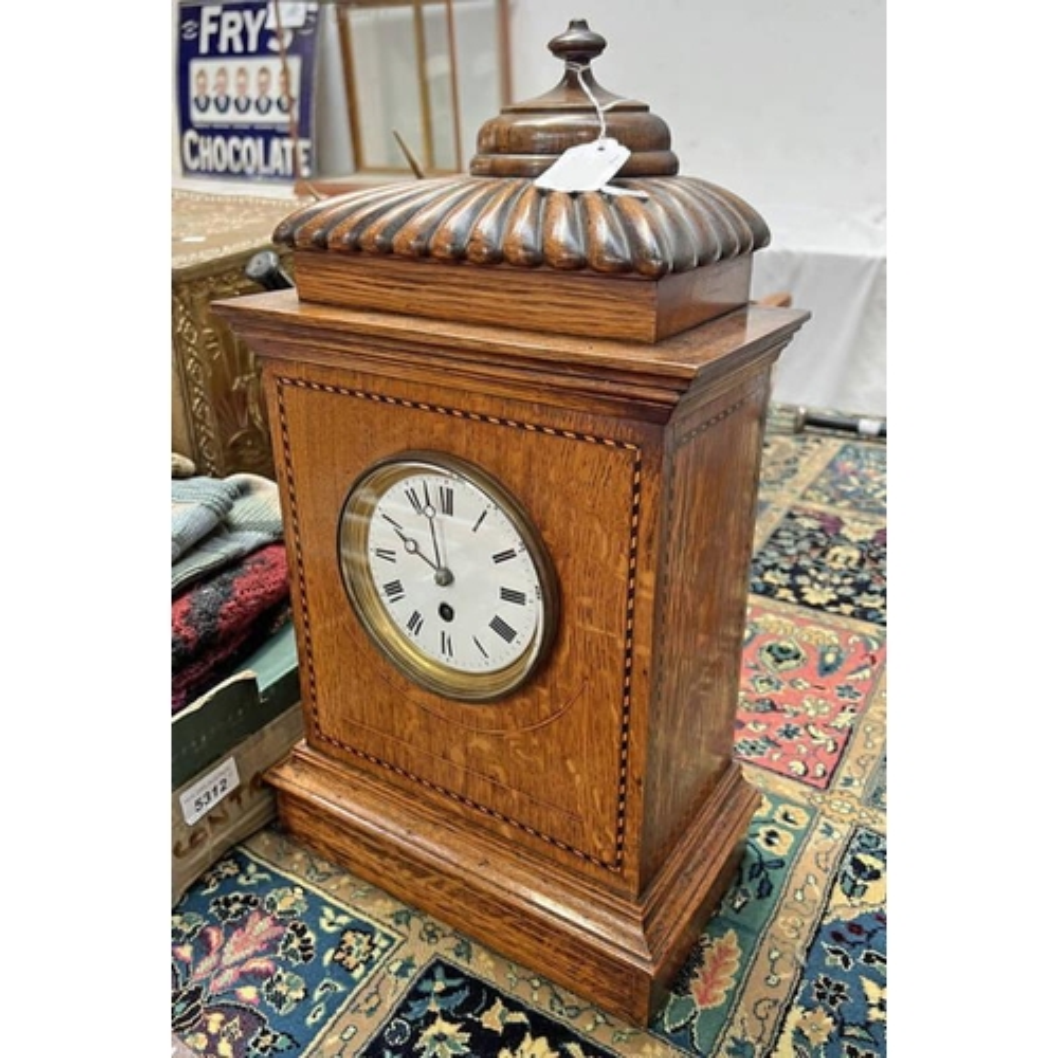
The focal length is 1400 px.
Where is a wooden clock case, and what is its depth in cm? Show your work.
Location: (606, 489)
Edge pixels: (555, 41), (555, 980)
Apparent size = 980 - 41 = 939 px
Actual size ~ 41.5 cm
Distance = focal length * actual size / apparent size = 1400 * 41.5 / 939 = 61.9 cm
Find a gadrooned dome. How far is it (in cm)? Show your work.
Location: (544, 214)
Edge pixels: (278, 227), (743, 202)
Apparent size = sqrt((743 - 278)**2 + (227 - 202)**2) = 466 px
Actual size ~ 19.5 cm
Distance = focal length * actual size / apparent size = 1400 * 19.5 / 466 = 58.6 cm
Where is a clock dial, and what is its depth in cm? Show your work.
Location: (447, 574)
Edge pixels: (379, 464), (515, 686)
Apparent size = sqrt((515 - 379)**2 + (686 - 464)**2) = 260 px
Actual size ~ 12.0 cm
Distance = focal length * actual size / apparent size = 1400 * 12.0 / 260 = 64.6 cm
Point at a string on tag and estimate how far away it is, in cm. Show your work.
Location: (593, 98)
Edge pixels: (576, 64), (604, 138)
Apparent size = sqrt((604 - 576)**2 + (138 - 64)**2) = 79 px
Actual size ~ 3.4 cm
Distance = focal length * actual size / apparent size = 1400 * 3.4 / 79 = 60.3 cm
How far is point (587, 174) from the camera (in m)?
0.571
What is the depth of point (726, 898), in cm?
73.7
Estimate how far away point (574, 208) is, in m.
0.561
